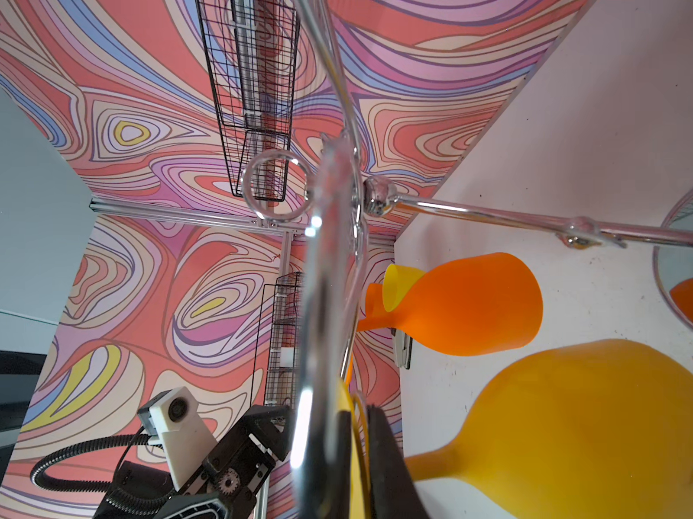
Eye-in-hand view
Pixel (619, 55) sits 33.0 centimeters from the camera.
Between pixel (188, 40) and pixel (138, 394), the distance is 78.3 centimeters.
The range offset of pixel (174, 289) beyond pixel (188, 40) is 38.5 centimeters.
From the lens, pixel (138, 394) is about 77.7 centimeters away.
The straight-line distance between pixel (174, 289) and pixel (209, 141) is 43.3 centimeters.
